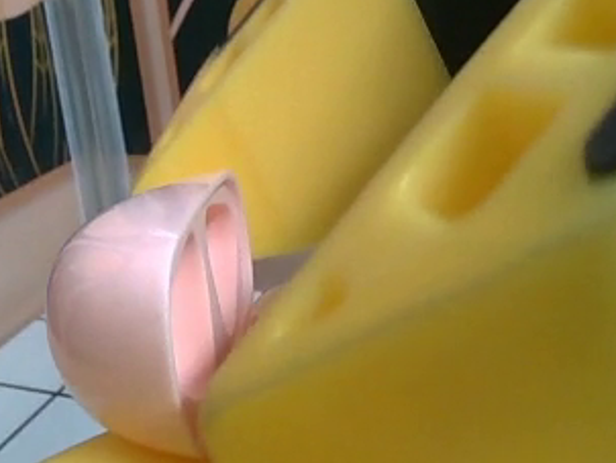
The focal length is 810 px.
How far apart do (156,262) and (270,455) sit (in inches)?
0.83

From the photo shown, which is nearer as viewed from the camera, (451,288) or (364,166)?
(451,288)

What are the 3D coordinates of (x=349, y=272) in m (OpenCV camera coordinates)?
(0.003, 0.003, 0.056)

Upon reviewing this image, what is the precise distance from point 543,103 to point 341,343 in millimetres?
20

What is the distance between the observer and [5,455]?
59.8cm

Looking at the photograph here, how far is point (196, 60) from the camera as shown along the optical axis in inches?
31.79

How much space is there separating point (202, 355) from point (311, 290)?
2.0 centimetres

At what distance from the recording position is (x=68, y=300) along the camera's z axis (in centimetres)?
7.3

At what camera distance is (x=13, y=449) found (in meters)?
0.604

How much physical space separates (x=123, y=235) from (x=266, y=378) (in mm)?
26

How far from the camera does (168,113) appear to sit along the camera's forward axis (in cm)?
84.5

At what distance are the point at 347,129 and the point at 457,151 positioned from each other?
68 mm

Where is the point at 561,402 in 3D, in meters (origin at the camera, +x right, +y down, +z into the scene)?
(0.014, 0.009, 0.045)

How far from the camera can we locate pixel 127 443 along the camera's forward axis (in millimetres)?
76

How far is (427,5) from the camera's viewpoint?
129mm

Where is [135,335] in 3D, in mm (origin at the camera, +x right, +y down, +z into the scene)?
(-14, 9, 69)

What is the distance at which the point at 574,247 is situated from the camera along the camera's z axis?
4.0 centimetres

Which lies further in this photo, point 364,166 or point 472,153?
point 364,166

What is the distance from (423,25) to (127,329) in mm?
81

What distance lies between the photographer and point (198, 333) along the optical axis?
7.4cm

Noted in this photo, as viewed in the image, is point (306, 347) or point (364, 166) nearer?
point (306, 347)
